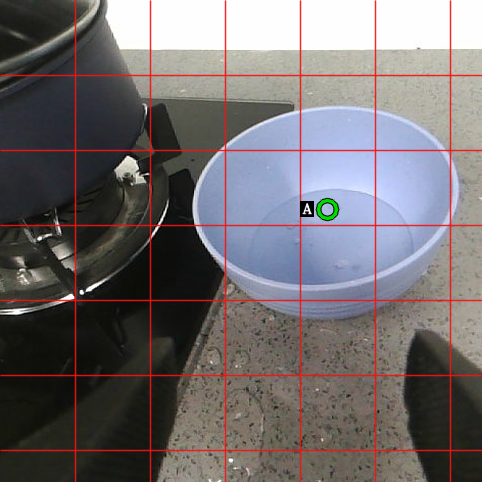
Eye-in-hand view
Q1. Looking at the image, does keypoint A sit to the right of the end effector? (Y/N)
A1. Y

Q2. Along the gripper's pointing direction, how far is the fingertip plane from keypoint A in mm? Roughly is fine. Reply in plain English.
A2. Measured along the approach axis, the fingertips are short of keypoint A by 231 mm.

